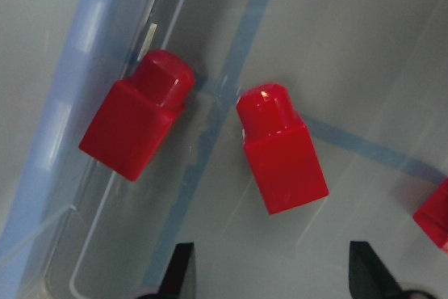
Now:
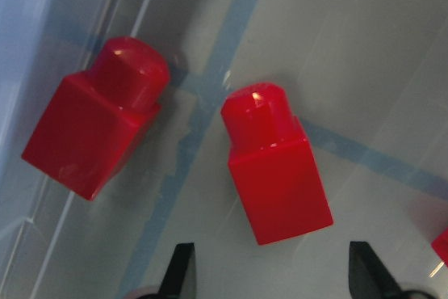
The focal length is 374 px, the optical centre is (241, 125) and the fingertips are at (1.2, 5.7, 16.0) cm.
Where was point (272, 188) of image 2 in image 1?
[279, 167]
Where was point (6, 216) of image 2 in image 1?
[57, 203]
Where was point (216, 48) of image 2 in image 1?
[230, 58]
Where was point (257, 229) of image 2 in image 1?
[268, 200]
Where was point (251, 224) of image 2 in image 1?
[263, 196]
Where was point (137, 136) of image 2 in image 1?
[170, 128]
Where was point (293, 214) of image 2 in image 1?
[297, 187]
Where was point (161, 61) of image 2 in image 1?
[187, 68]
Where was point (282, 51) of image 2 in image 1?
[284, 58]
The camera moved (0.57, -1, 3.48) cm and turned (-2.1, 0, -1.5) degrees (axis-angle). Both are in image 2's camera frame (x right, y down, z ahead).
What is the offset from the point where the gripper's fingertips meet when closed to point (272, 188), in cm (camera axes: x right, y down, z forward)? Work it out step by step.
Match in image 1: (279, 167)
Lens distortion: small
Without the rotation = (279, 167) rotated by (2.1, 0, 1.5) degrees = (278, 154)
Parallax in y = 154 - 188 = -34 px
Pixels from centre = 154 - 125 = 29 px
Depth = (focal length * move down - pixels from centre * move ahead) / parallax = (374 * (-1) - 29 * 3.48) / (-34) = (-374 - 100.92) / (-34) = -474.92 / (-34) = 14.0 cm
Right of the camera = (x - centre x) * depth / focal length = (272 - 241) * 14.0 / 374 = 1.2 cm
Down from the camera = (y - centre y) * depth / focal length = (188 - 125) * 14.0 / 374 = 2.4 cm
From the fingertips = (right, down, depth) - fingertips = (1.2, 2.4, 14.0) - (1.2, 5.7, 16.0) = (0.0, -3.3, -2.0) cm
Would the fingertips close on that exact spot? no
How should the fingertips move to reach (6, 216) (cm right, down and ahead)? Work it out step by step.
Match in image 1: (57, 203)
Lens distortion: small
Without the rotation = (57, 203) rotated by (2.1, 0, 1.5) degrees = (56, 184)
Parallax in x = 56 - 6 = 50 px
Pixels from centre = 56 - 241 = -185 px
Depth = (focal length * move right - pixels from centre * move ahead) / parallax = (374 * 0.57 - (-185) * 3.48) / 50 = (213.18 - (-643.8)) / 50 = 856.98 / 50 = 17.1 cm
Right of the camera = (x - centre x) * depth / focal length = (6 - 241) * 17.1 / 374 = -10.7 cm
Down from the camera = (y - centre y) * depth / focal length = (216 - 125) * 17.1 / 374 = 4.2 cm
From the fingertips = (right, down, depth) - fingertips = (-10.7, 4.2, 17.1) - (1.2, 5.7, 16.0) = (-11.9, -1.5, 1.1) cm
Would the fingertips close on that exact spot? no
